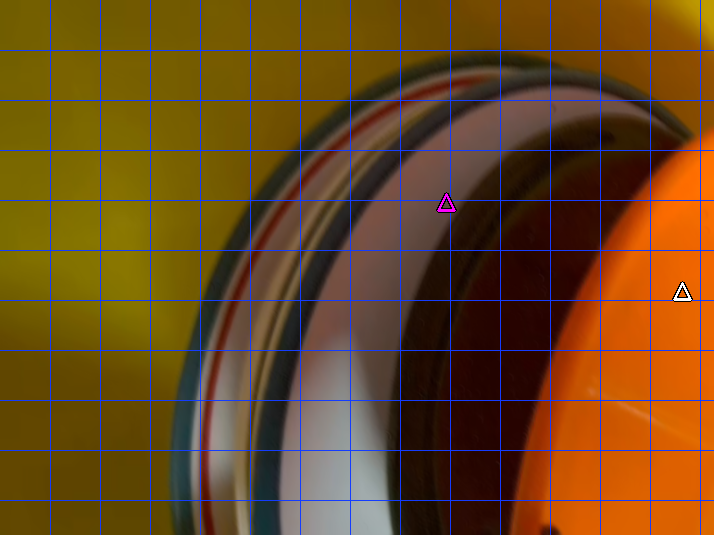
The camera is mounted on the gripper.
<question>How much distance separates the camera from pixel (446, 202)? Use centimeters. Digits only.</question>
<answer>12.4</answer>
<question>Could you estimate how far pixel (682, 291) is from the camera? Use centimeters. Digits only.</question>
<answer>12.2</answer>
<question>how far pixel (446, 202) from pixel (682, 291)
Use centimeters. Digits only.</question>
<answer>6.2</answer>
